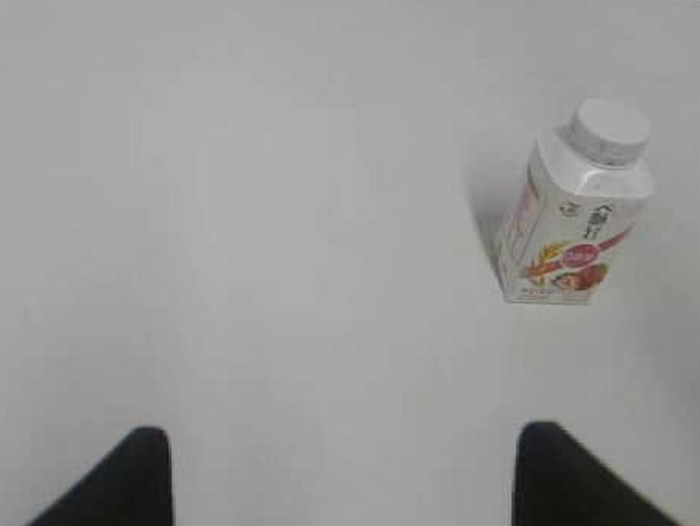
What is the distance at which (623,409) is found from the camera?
37.0 cm

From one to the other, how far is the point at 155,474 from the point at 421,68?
19.05 inches

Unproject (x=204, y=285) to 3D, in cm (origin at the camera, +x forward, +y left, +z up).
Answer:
(39.2, 7.6, -1.2)

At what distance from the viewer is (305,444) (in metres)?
0.337

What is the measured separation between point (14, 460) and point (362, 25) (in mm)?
404

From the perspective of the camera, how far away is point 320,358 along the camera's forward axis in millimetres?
370

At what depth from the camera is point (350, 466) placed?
13.11 inches

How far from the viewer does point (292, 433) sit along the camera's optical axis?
13.38 inches

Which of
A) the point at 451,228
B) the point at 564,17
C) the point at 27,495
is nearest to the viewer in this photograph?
the point at 27,495

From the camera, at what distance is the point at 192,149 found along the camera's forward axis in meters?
0.464

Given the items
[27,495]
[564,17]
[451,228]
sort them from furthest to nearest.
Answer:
[564,17], [451,228], [27,495]

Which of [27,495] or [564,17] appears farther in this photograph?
[564,17]

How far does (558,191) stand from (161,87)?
28.2 centimetres

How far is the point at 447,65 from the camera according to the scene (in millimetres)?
556

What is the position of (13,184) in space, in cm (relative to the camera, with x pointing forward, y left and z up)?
(42.6, 19.0, 4.4)

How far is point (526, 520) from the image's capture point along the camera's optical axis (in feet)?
0.347

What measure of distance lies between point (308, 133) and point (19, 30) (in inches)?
8.85

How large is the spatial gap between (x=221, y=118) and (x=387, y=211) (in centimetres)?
13.0

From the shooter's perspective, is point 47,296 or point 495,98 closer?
point 47,296

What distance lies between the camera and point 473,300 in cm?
40.5

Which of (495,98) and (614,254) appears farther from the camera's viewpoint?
(495,98)

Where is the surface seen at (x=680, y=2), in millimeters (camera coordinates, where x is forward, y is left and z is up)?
(658, -281, 222)

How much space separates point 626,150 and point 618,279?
0.112 metres
